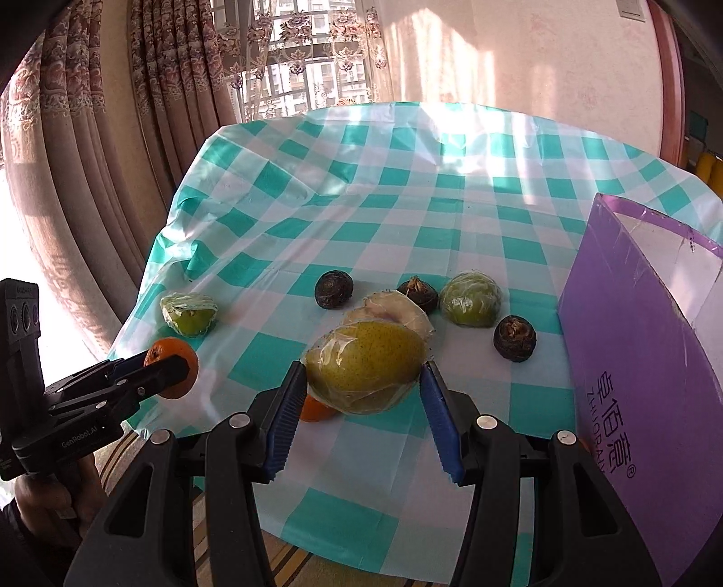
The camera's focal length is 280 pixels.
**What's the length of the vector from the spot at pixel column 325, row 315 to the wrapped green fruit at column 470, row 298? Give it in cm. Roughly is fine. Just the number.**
13

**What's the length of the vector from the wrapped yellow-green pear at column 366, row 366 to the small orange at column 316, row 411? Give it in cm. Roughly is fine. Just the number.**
8

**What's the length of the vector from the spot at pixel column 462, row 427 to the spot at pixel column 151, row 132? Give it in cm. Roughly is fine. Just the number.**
115

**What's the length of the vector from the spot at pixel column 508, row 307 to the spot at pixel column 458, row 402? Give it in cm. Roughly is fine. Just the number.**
18

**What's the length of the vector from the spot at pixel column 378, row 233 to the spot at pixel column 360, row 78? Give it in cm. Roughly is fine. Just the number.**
125

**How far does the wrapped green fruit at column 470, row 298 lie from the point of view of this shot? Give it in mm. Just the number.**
213

